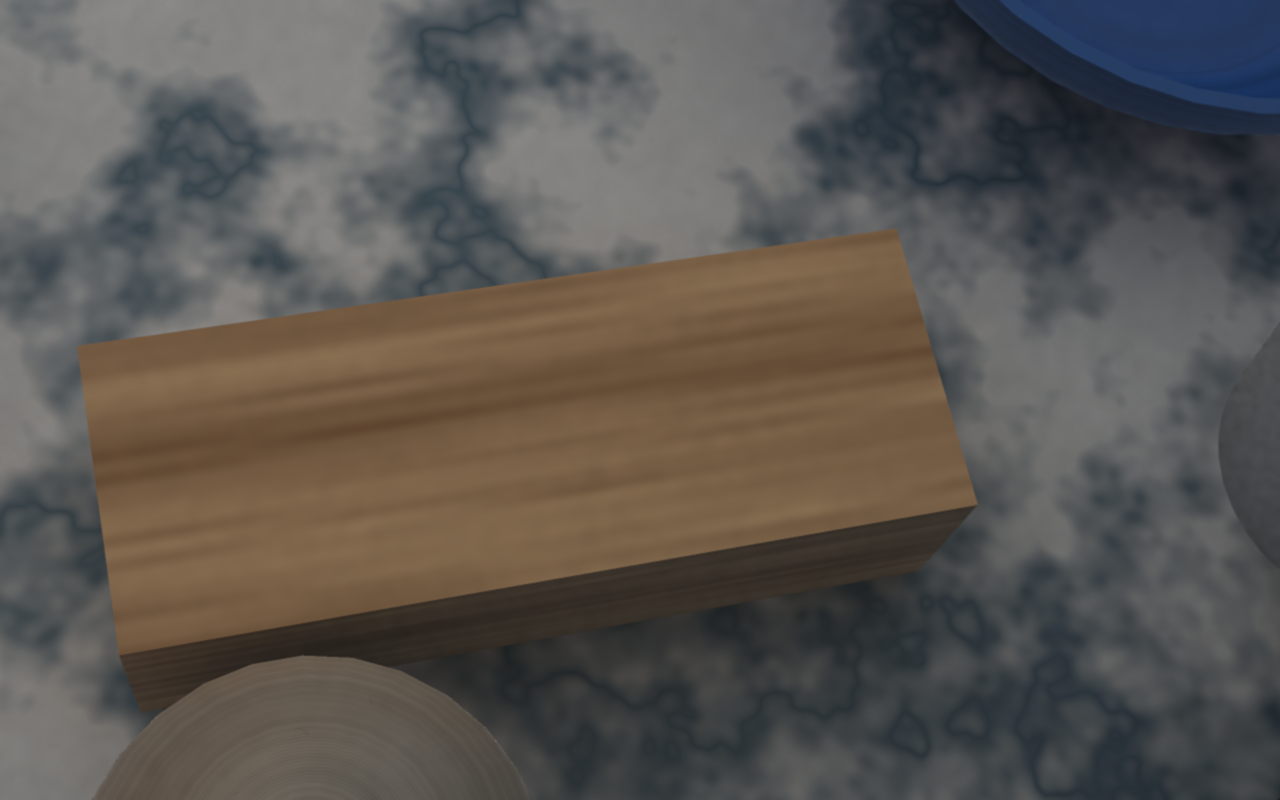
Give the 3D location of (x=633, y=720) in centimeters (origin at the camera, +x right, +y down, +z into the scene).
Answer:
(-0.1, 5.3, 33.4)

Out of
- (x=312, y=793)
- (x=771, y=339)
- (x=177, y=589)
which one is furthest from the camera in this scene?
(x=771, y=339)

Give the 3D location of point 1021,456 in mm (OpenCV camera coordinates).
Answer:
(68, 10, 362)

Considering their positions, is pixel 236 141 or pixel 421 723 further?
pixel 236 141

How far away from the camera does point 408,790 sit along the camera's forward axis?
26.2 cm

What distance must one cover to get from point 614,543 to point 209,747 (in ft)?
0.238

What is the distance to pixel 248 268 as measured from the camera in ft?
1.164

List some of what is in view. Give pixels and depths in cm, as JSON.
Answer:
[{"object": "block", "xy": [518, 460], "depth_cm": 31.1}]

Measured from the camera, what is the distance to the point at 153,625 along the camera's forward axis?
0.962 ft

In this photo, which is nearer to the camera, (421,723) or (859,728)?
(421,723)

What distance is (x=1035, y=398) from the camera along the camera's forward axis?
367 mm

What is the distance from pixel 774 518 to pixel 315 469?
0.071 meters

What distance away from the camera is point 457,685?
332mm

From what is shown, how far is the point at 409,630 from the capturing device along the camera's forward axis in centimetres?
31.3

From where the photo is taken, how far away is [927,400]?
324 millimetres

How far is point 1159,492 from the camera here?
1.191 feet

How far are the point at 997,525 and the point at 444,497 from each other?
105 millimetres

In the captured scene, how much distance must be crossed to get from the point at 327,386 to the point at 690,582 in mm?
66
